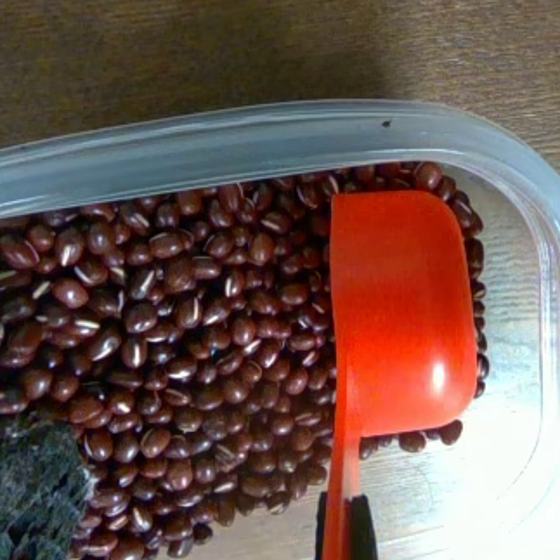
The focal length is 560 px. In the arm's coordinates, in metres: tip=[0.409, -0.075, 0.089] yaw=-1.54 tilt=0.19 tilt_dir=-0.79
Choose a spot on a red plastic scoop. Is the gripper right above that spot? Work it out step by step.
Red plastic scoop: pixel (401, 295)
Spot straight below the gripper: (327, 328)
Offset right in the image: about 0.015 m
Offset up in the image: about 0.015 m
Image right, in the arm's axes = (cos(yaw), sin(yaw)) = (cos(-1.54), sin(-1.54)) = (0.031, -1.000)
Image up, in the arm's axes = (-sin(yaw), cos(yaw)) = (1.000, 0.031)
Move = offset right * image right + offset up * image up = 0.015 * (0.031, -1.000) + 0.015 * (1.000, 0.031) = (0.015, -0.015) m
Target = tip + move = (0.409, -0.075) + (0.015, -0.015) = (0.424, -0.090) m
Distance to move = sqrt(0.015^2 + (-0.015)^2) = 0.021 m
Lined up (within 0.02 m)? 0.021 >= 0.02, so no
